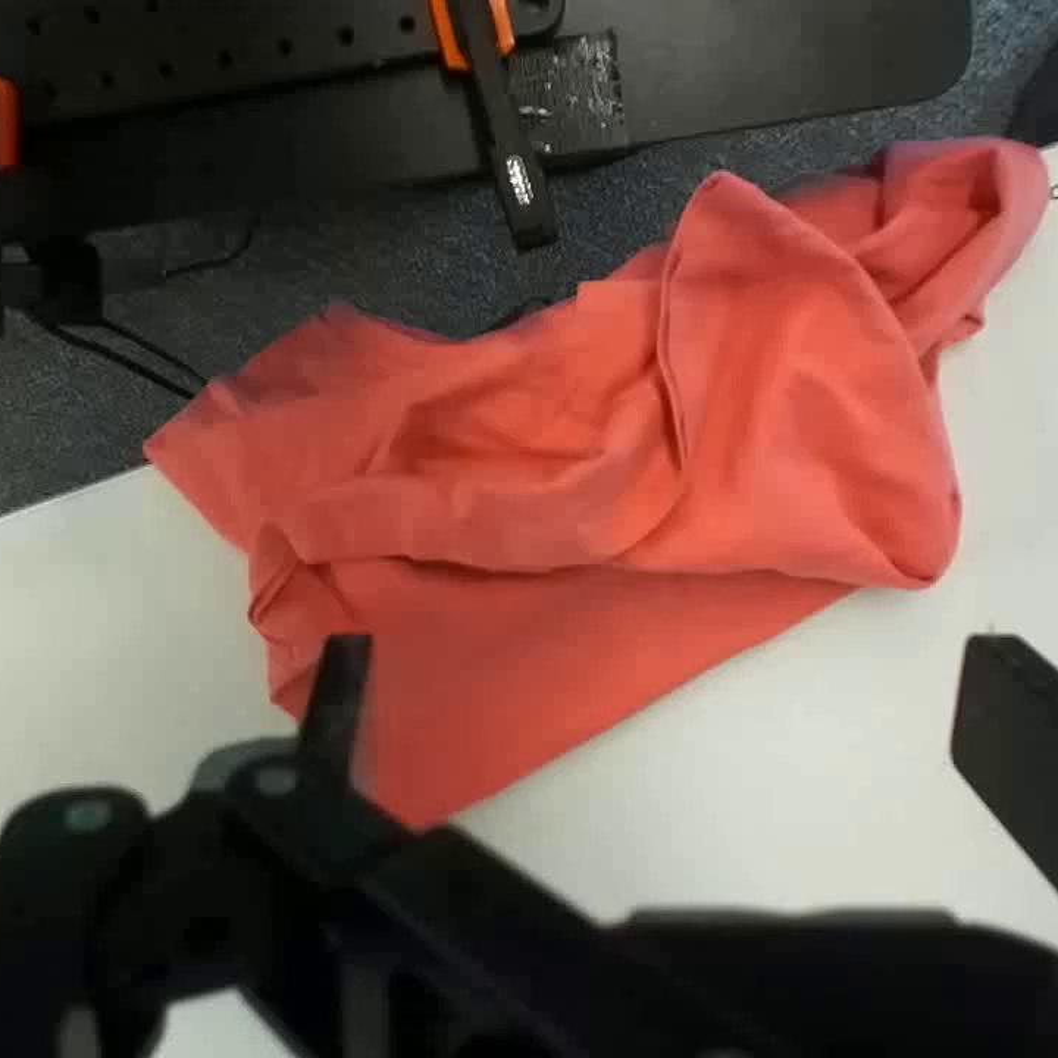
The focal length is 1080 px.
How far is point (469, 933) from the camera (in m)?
0.09
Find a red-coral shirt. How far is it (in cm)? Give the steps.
Position in the image: (567, 498)
Edges: (256, 628), (1018, 258)
Size in the image = √((1018 − 256)² + (628 − 258)²) = 847 px
Actual size ≈ 38.7 cm
Distance from the camera = focal length × actual size ÷ size in the image = 1080 × 38.7 ÷ 847 = 49.3 cm
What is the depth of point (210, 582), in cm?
57.5
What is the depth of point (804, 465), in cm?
46.2
